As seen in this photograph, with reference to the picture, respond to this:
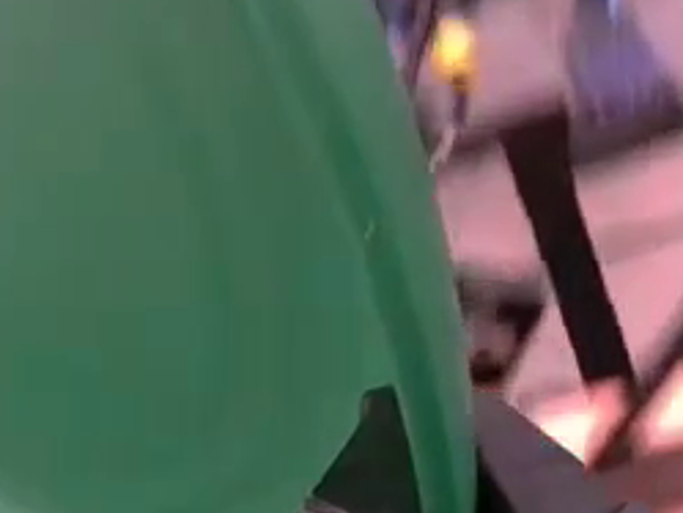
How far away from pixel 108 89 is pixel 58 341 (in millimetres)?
53

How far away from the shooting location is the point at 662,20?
4.692ft

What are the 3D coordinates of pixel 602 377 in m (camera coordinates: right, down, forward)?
(0.410, 0.190, 1.379)

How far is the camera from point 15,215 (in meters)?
0.15

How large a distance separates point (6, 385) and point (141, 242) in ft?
0.18

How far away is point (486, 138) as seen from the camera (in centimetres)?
125.1

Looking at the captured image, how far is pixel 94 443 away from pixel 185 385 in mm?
31

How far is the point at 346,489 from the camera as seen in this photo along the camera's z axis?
0.249 feet

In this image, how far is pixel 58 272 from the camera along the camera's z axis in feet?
0.50

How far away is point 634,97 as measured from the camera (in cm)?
119.6

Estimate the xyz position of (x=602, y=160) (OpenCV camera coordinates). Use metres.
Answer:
(0.363, -0.133, 1.229)

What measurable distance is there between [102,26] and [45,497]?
0.10 m

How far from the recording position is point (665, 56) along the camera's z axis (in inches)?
50.24

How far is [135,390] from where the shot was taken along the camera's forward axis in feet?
0.51

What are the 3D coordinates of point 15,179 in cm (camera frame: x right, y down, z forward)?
(-5.4, -1.3, 14.9)

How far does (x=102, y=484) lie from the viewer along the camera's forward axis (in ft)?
0.56
